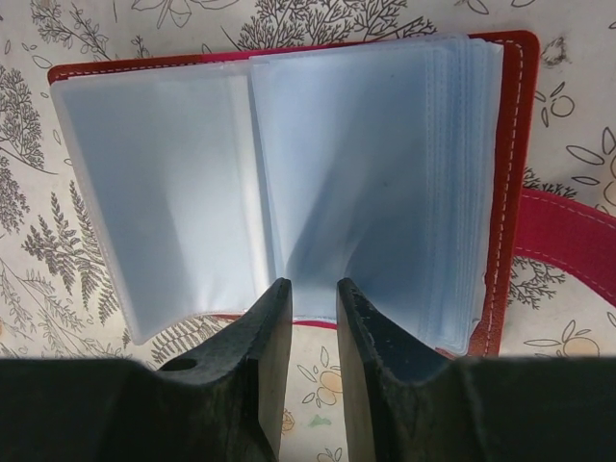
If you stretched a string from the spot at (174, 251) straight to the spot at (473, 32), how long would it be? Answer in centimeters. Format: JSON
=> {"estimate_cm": 12.9}
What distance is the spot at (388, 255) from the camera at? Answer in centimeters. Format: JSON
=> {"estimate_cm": 13.9}
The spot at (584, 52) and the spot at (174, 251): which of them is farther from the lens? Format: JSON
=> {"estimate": "spot at (174, 251)"}
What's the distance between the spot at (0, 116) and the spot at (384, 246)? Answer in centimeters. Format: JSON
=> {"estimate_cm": 19.8}
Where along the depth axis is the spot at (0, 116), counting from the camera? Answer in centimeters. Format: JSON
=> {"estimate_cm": 20.5}
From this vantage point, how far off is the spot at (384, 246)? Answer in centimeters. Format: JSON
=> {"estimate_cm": 13.9}
